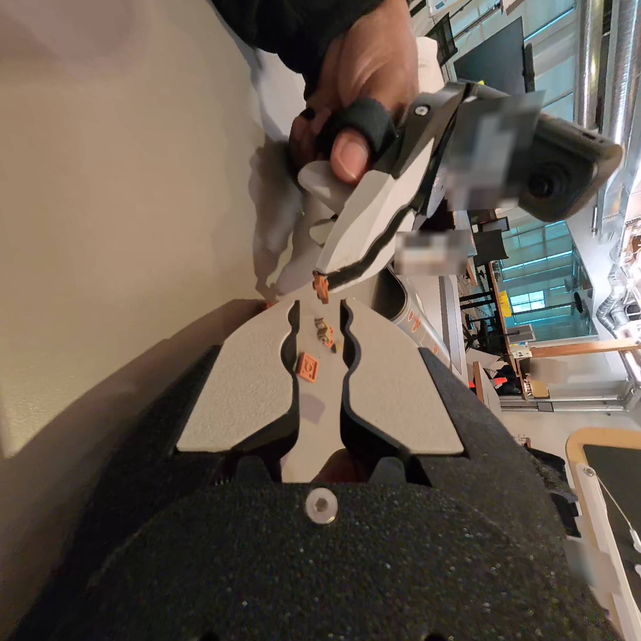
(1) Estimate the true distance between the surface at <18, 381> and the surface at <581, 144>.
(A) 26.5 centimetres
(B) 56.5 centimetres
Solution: (A) 26.5 centimetres
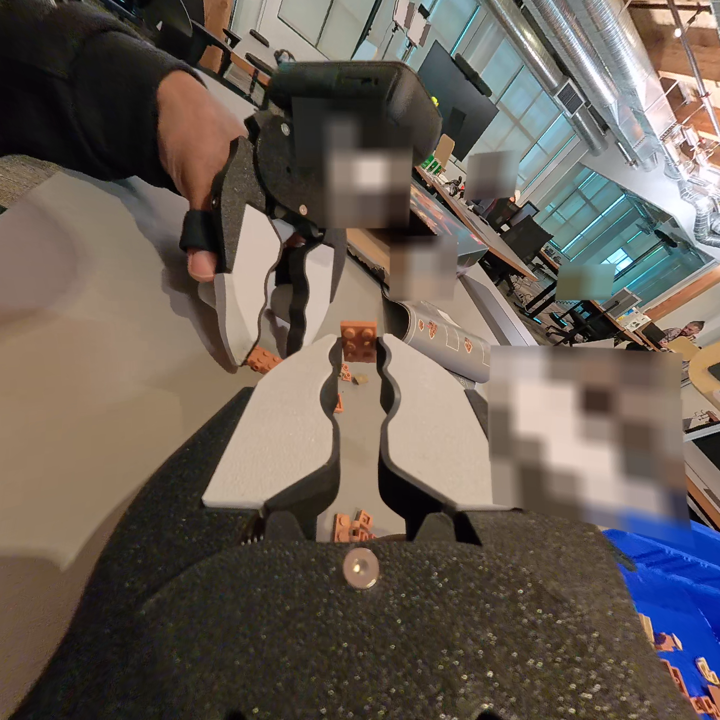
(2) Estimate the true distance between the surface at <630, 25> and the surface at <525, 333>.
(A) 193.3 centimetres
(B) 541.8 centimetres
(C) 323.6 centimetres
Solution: (B) 541.8 centimetres
